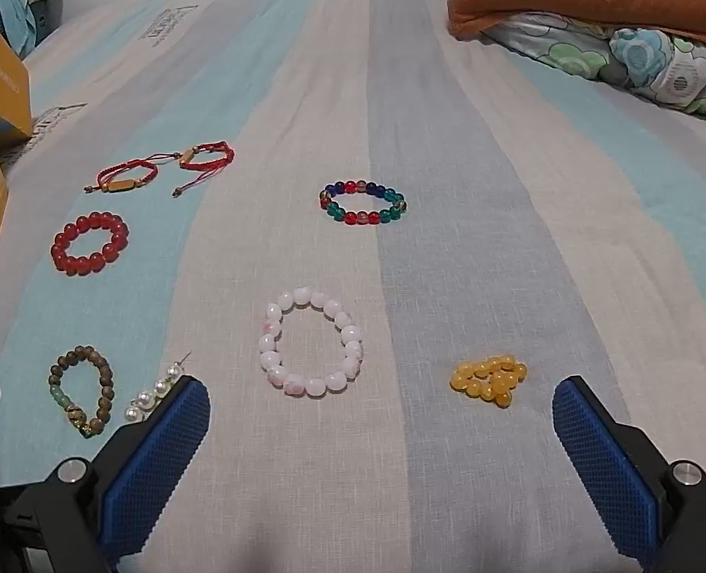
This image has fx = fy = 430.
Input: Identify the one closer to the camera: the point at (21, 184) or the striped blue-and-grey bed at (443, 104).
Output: point at (21, 184)
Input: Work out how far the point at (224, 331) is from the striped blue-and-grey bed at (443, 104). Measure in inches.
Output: 16.9
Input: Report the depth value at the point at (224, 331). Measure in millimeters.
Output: 265
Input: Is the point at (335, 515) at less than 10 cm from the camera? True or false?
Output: false
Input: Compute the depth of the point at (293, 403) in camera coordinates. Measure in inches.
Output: 9.2
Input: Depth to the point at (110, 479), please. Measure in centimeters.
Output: 6.6
